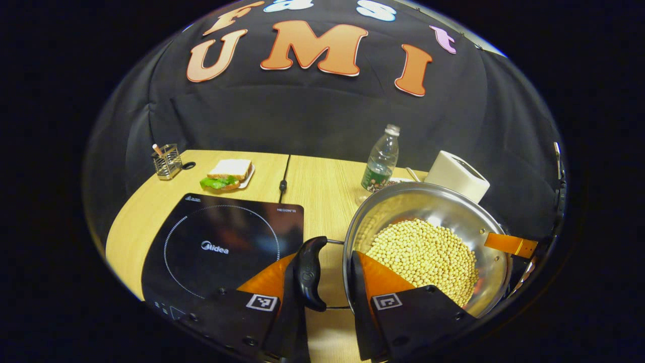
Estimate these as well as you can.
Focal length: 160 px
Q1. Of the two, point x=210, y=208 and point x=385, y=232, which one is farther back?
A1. I think point x=210, y=208.

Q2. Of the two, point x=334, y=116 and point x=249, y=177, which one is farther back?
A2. I think point x=334, y=116.

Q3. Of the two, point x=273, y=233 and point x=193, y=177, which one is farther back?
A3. I think point x=193, y=177.

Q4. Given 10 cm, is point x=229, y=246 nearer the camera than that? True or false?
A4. false

